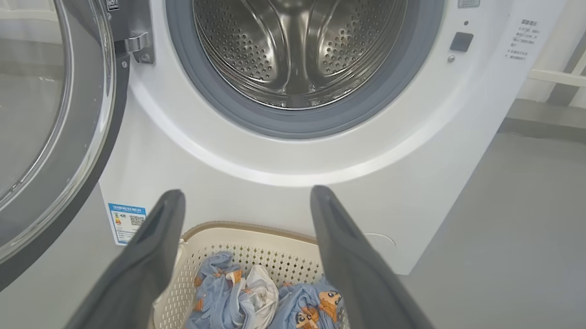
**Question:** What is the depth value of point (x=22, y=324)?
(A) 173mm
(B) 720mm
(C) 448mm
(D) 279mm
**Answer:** (C)

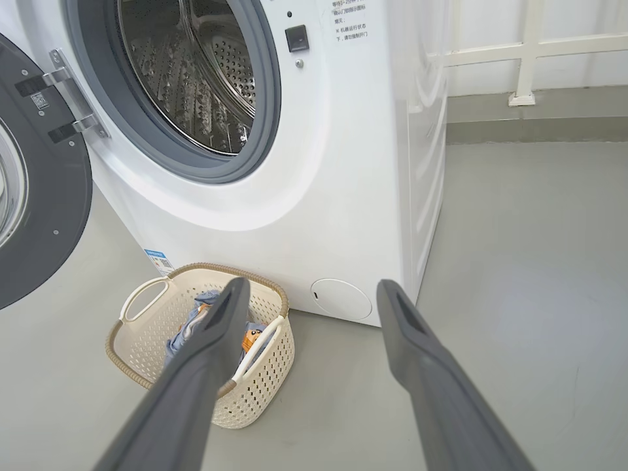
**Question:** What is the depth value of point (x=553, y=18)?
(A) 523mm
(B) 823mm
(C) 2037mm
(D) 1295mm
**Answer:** (B)

